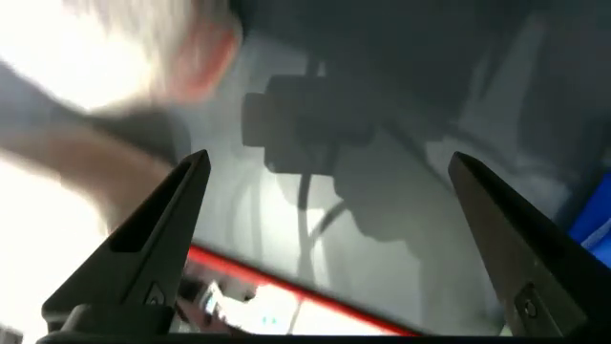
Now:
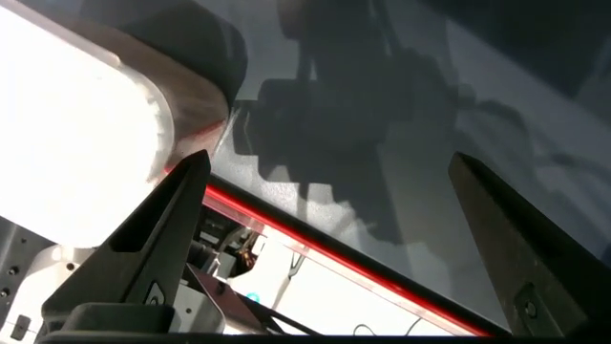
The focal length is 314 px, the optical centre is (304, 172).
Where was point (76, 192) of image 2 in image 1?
[18, 279]
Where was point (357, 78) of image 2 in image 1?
[275, 136]
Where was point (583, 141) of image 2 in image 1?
[496, 167]
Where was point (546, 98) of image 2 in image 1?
[451, 133]
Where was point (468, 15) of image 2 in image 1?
[363, 70]
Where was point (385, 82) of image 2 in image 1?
[300, 136]
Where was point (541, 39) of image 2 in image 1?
[434, 82]
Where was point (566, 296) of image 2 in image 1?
on the gripper
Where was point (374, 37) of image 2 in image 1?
[283, 99]
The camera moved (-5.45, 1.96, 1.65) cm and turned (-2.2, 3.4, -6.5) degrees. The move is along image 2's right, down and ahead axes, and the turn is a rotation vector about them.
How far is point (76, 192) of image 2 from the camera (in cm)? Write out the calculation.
In image 1: (18, 279)
Lens distortion: small
With the camera's turn undone = (18, 279) rotated by (2.2, -3.4, 6.5) degrees = (-25, 236)
Parallax in x = -25 - 76 = -101 px
Pixels from centre = -25 - 304 = -329 px
Depth = (focal length · move right - pixels from centre · move ahead) / parallax = (314 · (-5.45) - (-329) · 1.65) / (-101) = (-1711.3 - (-542.85)) / (-101) = -1168.45 / (-101) = 11.6 cm
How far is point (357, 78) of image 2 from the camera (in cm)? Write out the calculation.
In image 1: (275, 136)
Lens distortion: small
With the camera's turn undone = (275, 136) rotated by (2.2, -3.4, 6.5) degrees = (261, 119)
Parallax in x = 261 - 357 = -96 px
Pixels from centre = 261 - 304 = -43 px
Depth = (focal length · move right - pixels from centre · move ahead) / parallax = (314 · (-5.45) - (-43) · 1.65) / (-96) = (-1711.3 - (-70.95)) / (-96) = -1640.35 / (-96) = 17.1 cm
